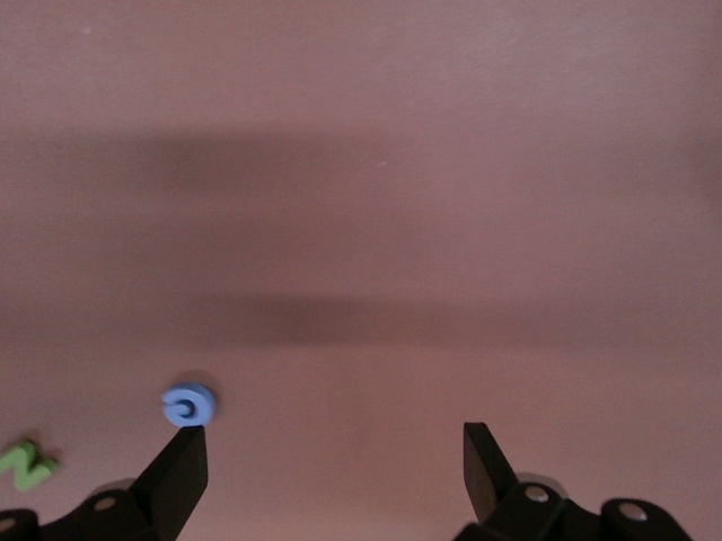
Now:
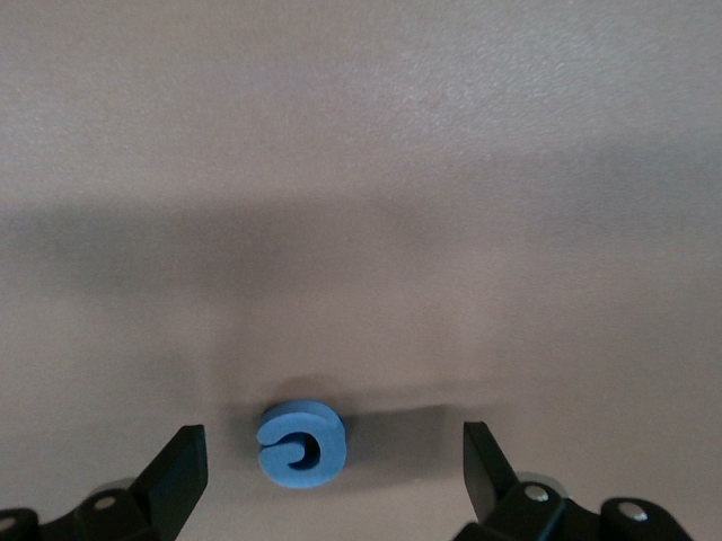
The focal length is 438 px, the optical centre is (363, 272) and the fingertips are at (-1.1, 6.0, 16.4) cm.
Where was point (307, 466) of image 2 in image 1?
[190, 416]
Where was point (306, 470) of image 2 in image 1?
[189, 419]
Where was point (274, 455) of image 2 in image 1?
[172, 410]
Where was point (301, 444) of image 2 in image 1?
[187, 406]
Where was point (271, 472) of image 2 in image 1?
[170, 418]
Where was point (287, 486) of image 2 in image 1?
[179, 426]
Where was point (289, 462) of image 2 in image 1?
[180, 414]
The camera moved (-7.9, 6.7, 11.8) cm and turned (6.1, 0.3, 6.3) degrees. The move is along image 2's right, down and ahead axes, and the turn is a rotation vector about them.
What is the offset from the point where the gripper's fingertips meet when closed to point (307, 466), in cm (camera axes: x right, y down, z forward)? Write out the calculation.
In image 1: (190, 416)
Lens distortion: small
Corrected for the turn = (190, 416) rotated by (-6.1, -0.3, -6.3) degrees = (200, 490)
Shift in x = 200 - 307 = -107 px
Pixels from centre = 200 - 363 = -163 px
Depth = (focal length * move right - pixels from centre * move ahead) / shift = (438 * (-7.9) - (-163) * 11.8) / (-107) = (-3460.2 - (-1923.4)) / (-107) = -1536.8 / (-107) = 14.4 cm
Right of the camera = (x - centre x) * depth / focal length = (307 - 363) * 14.4 / 438 = -1.8 cm
Down from the camera = (y - centre y) * depth / focal length = (466 - 272) * 14.4 / 438 = 6.4 cm
From the fingertips = (right, down, depth) - fingertips = (-1.8, 6.4, 14.4) - (-1.1, 6.0, 16.4) = (-0.7, 0.4, -2.0) cm
If I closed now, would that point be between the fingertips? yes
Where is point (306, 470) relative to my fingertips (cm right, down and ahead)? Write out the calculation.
In image 1: (189, 419)
Lens distortion: small
Corrected for the turn = (189, 419) rotated by (-6.1, -0.3, -6.3) degrees = (199, 493)
Shift in x = 199 - 306 = -107 px
Pixels from centre = 199 - 363 = -164 px
Depth = (focal length * move right - pixels from centre * move ahead) / shift = (438 * (-7.9) - (-164) * 11.8) / (-107) = (-3460.2 - (-1935.2)) / (-107) = -1525 / (-107) = 14.3 cm
Right of the camera = (x - centre x) * depth / focal length = (306 - 363) * 14.3 / 438 = -1.9 cm
Down from the camera = (y - centre y) * depth / focal length = (470 - 272) * 14.3 / 438 = 6.5 cm
From the fingertips = (right, down, depth) - fingertips = (-1.9, 6.5, 14.3) - (-1.1, 6.0, 16.4) = (-0.8, 0.5, -2.1) cm
If I closed now, would that point be between the fingertips? yes
